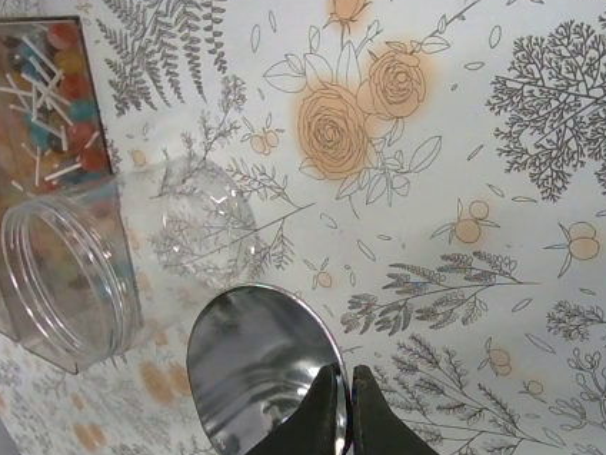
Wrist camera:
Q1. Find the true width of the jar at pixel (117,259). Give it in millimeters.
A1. 128 millimeters

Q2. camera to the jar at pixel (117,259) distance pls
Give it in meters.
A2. 0.252 meters

